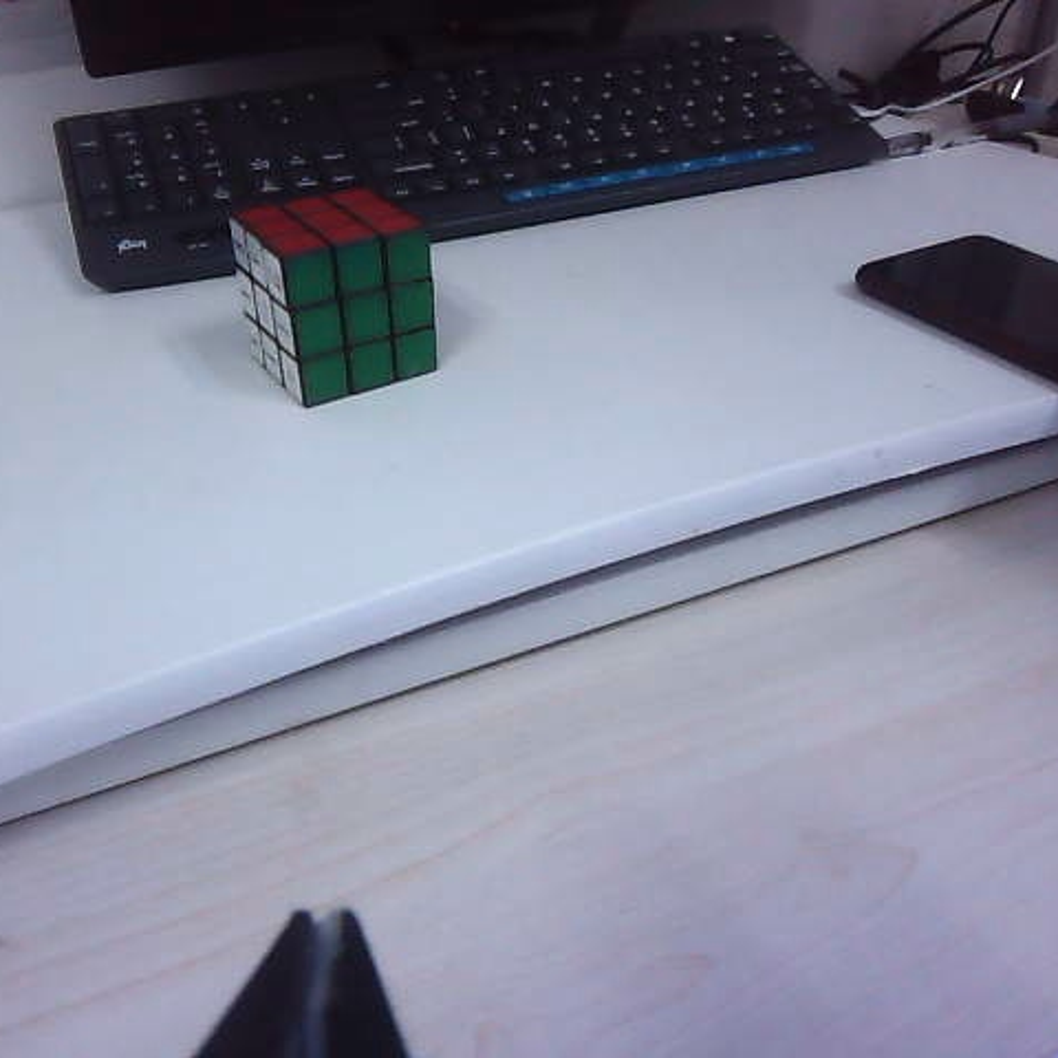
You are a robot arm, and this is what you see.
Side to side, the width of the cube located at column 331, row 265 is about 2.9 inches.
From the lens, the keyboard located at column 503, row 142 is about 21.0 inches away.
